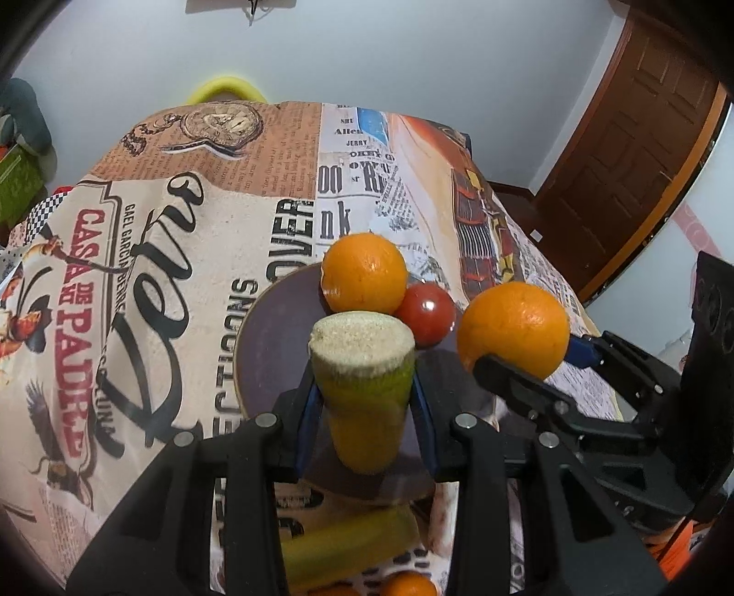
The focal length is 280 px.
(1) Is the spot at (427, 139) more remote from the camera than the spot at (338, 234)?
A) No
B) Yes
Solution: B) Yes
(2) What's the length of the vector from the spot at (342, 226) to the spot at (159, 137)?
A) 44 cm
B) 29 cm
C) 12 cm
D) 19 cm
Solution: B) 29 cm
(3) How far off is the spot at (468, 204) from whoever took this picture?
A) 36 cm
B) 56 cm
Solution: A) 36 cm
